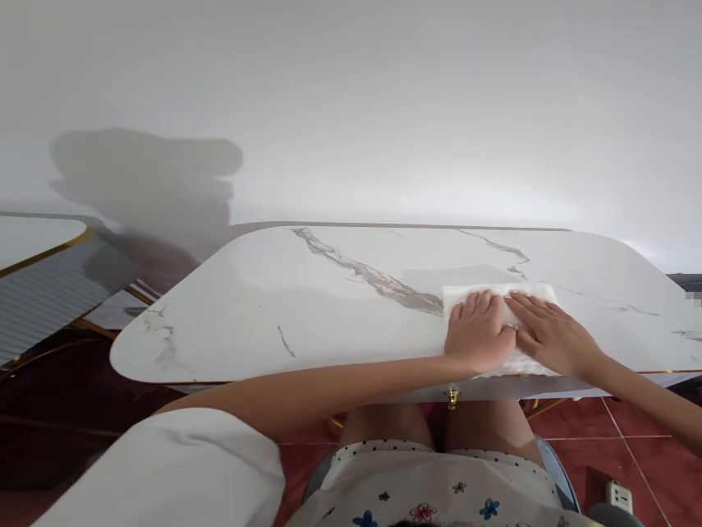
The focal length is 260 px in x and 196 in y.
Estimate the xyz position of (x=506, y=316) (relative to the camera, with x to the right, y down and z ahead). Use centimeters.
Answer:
(19.9, 9.4, 30.3)

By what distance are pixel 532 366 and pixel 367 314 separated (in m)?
0.23

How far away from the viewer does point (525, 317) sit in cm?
28.1

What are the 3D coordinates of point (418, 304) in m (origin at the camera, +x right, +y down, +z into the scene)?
(0.096, 0.081, 0.382)

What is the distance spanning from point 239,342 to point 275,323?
0.04 metres

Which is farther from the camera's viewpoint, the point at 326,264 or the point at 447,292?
the point at 326,264

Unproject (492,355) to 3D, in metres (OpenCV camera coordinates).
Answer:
(0.139, 0.127, 0.235)

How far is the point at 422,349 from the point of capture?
0.31 metres

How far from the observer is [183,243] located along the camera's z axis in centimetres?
91.9

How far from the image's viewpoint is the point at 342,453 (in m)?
0.46

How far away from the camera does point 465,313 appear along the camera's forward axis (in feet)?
1.03

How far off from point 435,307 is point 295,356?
191 millimetres

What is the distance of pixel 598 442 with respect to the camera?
0.70 m

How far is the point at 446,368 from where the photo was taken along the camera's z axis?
0.751 ft

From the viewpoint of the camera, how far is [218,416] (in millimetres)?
221

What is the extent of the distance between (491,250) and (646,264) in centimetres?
33.3

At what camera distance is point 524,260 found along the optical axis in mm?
438

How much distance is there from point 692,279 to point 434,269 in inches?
40.21

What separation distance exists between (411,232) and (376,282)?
0.671 feet
